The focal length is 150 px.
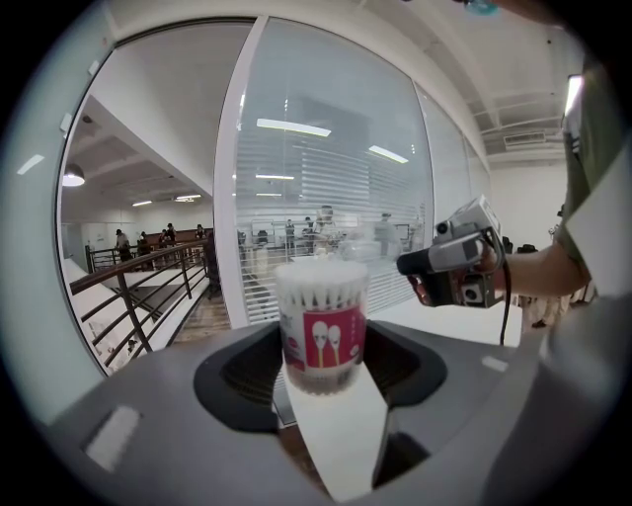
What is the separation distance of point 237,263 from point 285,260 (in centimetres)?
15.8

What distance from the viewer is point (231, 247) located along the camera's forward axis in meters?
0.397

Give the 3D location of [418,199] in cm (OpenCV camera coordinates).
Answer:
(56.6, -29.8, 71.9)

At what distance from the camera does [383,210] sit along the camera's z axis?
0.629 m

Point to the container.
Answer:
(321, 335)

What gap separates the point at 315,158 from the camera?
47.9 cm

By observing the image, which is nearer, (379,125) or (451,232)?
(451,232)

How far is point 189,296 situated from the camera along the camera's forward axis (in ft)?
6.549

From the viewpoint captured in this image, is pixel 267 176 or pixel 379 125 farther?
pixel 379 125

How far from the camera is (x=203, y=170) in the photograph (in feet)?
7.906

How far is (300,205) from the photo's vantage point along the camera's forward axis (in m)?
0.489

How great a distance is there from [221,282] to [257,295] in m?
0.131

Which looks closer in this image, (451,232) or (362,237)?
(451,232)

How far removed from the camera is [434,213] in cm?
79.6

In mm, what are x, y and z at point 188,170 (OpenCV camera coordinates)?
(-2192, -1382, 1850)

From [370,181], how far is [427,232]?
1.733ft

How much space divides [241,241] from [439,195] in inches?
46.63

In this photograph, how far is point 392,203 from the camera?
0.646 metres
